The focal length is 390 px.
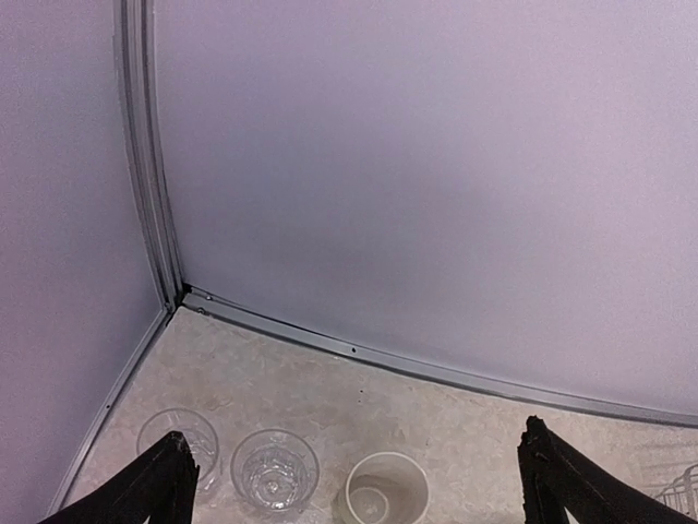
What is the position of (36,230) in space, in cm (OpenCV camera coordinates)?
(-29.3, -3.0, 27.6)

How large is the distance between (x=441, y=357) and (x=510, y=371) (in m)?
0.114

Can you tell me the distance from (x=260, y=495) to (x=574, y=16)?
0.560 metres

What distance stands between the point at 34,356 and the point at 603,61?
60.8 cm

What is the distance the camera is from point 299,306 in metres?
0.540

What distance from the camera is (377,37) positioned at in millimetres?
290

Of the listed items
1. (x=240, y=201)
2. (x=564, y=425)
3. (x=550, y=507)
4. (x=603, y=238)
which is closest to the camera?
(x=550, y=507)

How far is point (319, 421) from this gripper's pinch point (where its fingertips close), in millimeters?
388

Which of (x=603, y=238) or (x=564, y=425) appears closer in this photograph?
(x=603, y=238)

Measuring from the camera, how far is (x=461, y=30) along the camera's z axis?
0.884 ft

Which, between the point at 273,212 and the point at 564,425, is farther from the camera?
the point at 564,425

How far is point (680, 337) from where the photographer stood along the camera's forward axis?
41.4 cm

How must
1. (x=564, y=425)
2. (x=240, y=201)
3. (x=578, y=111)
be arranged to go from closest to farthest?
(x=578, y=111)
(x=240, y=201)
(x=564, y=425)

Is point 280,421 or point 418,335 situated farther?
point 418,335

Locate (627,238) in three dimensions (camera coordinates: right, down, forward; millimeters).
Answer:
(307, -27, 349)

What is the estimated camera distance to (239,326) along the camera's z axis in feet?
1.790

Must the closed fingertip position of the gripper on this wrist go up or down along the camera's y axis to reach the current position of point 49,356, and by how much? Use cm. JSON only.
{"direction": "down", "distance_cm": 5.1}

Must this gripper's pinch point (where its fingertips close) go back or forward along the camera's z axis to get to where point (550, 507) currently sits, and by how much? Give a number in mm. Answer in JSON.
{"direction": "back", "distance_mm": 18}

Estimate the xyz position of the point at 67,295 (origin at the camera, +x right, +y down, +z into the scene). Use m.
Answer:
(-0.307, 0.035, 0.340)

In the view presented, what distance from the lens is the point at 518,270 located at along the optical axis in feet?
1.354

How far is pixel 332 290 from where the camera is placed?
0.504 m

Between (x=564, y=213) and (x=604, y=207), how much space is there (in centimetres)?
4.6

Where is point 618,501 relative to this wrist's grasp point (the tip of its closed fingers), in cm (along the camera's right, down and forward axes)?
(5.0, -0.5, -4.3)

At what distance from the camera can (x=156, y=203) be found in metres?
0.449

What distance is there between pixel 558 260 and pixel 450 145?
0.183m

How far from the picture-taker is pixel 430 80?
0.306m

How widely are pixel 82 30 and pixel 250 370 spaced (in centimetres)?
44.3
